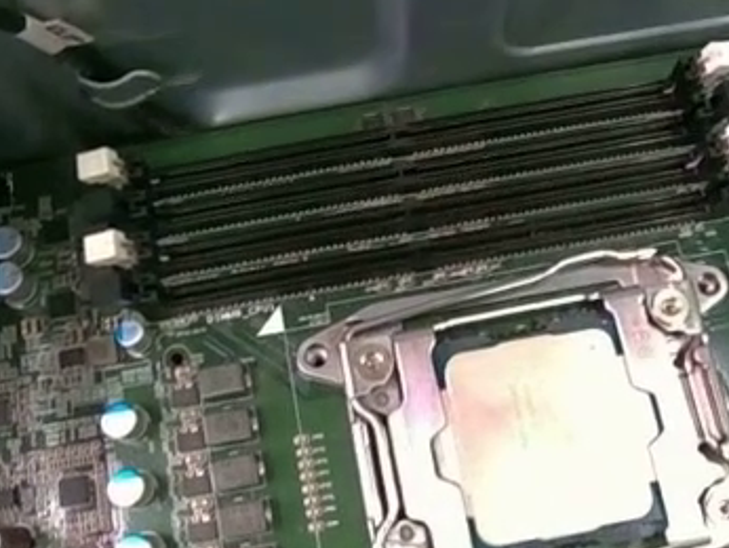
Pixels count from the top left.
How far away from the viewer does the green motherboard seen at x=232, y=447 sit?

18.7 cm

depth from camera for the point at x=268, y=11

18.2 cm

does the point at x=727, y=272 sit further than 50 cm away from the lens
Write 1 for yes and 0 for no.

0

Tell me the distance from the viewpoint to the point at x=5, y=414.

19.2 cm

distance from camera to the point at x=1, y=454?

19.0 cm

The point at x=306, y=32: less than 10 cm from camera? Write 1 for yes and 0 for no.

0

